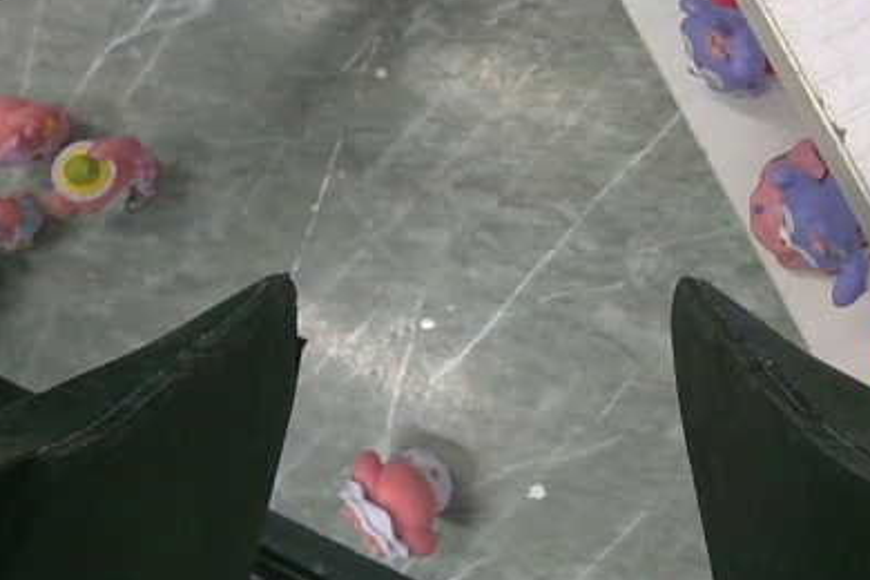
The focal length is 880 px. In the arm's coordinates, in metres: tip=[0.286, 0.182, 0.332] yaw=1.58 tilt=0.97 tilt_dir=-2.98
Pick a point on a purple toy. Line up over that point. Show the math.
Purple toy: at (723, 50)
Going straight down, the gripper lands at: (643, 273)
Gap right in the picture ≈ 0.042 m
Gap up in the picture ≈ 0.088 m
Picture right, in the arm's axes = (cos(yaw), sin(yaw)) = (cos(1.58), sin(1.58)) = (-0.009, 1.000)
Picture up, in the arm's axes = (-sin(yaw), cos(yaw)) = (-1.000, -0.009)
Move = gap right × picture right + gap up × picture up = 0.042 × (-0.009, 1.000) + 0.088 × (-1.000, -0.009) = (-0.088, 0.041) m
Goal = tip + move = (0.286, 0.182) + (-0.088, 0.041) = (0.198, 0.223) m
Distance to move = √((-0.088)² + 0.041²) = 0.097 m
Lined up before moving (within 0.02 m)? 0.097 ≥ 0.02, so no
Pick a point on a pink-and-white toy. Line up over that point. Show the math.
Pink-and-white toy: at (99, 175)
Going straight down, the gripper lands at: (643, 273)
Gap right in the picture ≈ -0.287 m
Gap up in the picture ≈ 0.051 m
Picture right, in the arm's axes = (cos(yaw), sin(yaw)) = (cos(1.58), sin(1.58)) = (-0.009, 1.000)
Picture up, in the arm's axes = (-sin(yaw), cos(yaw)) = (-1.000, -0.009)
Move = gap right × picture right + gap up × picture up = -0.287 × (-0.009, 1.000) + 0.051 × (-1.000, -0.009) = (-0.048, -0.287) m
Goal = tip + move = (0.286, 0.182) + (-0.048, -0.287) = (0.238, -0.105) m
Distance to move = √((-0.048)² + (-0.287)²) = 0.291 m
Lined up before moving (within 0.02 m)? 0.291 ≥ 0.02, so no
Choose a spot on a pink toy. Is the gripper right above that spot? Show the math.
Pink toy: at (10, 130)
Going straight down, the gripper lands at: (643, 273)
Gap right in the picture ≈ -0.344 m
Gap up in the picture ≈ 0.076 m
Picture right, in the arm's axes = (cos(yaw), sin(yaw)) = (cos(1.58), sin(1.58)) = (-0.009, 1.000)
Picture up, in the arm's axes = (-sin(yaw), cos(yaw)) = (-1.000, -0.009)
Move = gap right × picture right + gap up × picture up = -0.344 × (-0.009, 1.000) + 0.076 × (-1.000, -0.009) = (-0.073, -0.345) m
Goal = tip + move = (0.286, 0.182) + (-0.073, -0.345) = (0.213, -0.163) m
Distance to move = √((-0.073)² + (-0.345)²) = 0.353 m
Lined up (within 0.02 m)? 0.353 ≥ 0.02, so no
